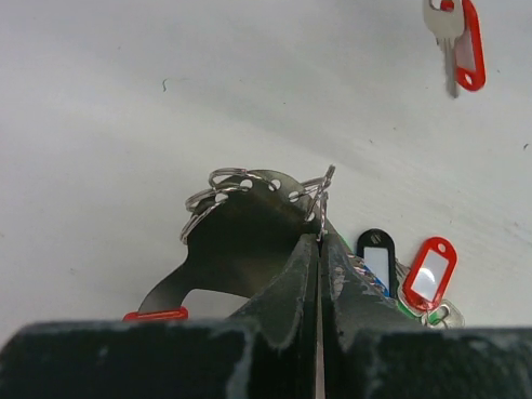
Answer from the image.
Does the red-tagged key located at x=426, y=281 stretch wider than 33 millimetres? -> no
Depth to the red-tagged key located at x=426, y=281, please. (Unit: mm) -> 239 millimetres
